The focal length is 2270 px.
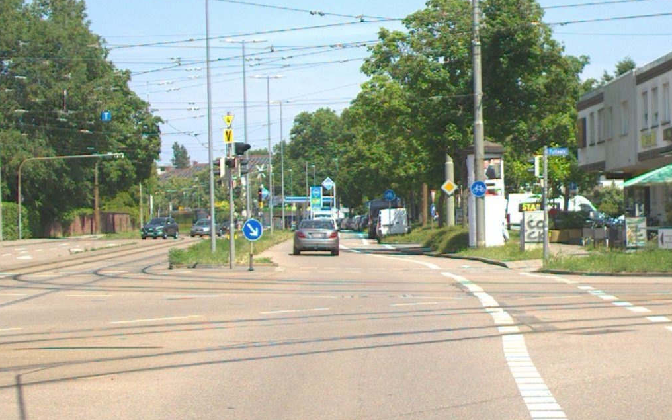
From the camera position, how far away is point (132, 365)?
2288 cm

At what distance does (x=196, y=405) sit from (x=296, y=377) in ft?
10.3

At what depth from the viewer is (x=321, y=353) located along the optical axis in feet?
80.6

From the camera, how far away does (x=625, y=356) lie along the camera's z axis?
23361 millimetres

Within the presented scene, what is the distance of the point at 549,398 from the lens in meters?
18.4

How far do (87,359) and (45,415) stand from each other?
22.2 ft

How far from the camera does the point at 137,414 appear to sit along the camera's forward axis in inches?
678

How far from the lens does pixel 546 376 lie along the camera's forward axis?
68.7ft

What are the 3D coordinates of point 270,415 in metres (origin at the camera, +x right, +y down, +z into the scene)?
(-0.50, 1.55, 17.21)

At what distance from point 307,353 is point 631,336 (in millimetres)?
4410

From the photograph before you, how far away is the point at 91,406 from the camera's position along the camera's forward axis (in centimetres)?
1796

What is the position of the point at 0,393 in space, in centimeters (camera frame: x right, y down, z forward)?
(-286, 155, 1938)

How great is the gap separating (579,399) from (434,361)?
489cm

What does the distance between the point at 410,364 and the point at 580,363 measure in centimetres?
170

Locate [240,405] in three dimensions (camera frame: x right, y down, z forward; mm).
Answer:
(-756, 1536, 17948)

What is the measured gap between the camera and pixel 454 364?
2262cm

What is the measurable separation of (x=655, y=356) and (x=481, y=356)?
1.80 meters

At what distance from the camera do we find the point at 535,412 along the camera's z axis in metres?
17.1
